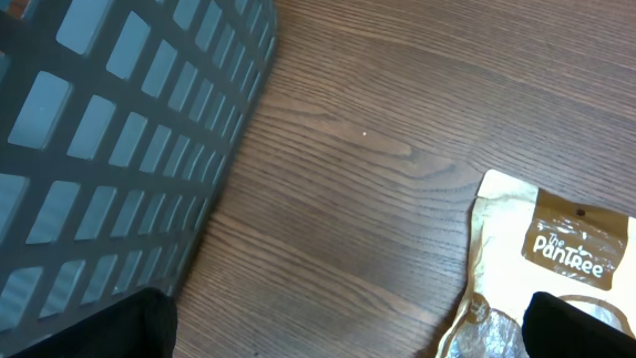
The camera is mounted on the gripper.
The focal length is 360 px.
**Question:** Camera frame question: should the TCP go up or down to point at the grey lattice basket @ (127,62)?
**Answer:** up

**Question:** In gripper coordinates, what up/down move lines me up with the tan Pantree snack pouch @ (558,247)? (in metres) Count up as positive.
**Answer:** -0.092

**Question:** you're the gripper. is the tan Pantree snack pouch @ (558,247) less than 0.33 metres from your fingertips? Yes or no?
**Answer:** yes

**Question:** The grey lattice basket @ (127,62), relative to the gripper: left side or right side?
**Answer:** left

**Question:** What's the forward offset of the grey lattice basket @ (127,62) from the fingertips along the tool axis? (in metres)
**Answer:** 0.086

